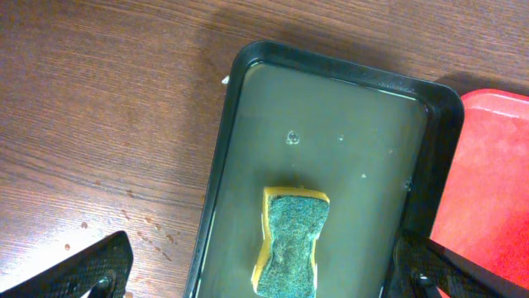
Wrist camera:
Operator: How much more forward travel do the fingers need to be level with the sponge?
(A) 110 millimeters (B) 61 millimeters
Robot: A
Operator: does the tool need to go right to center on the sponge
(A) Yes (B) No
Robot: A
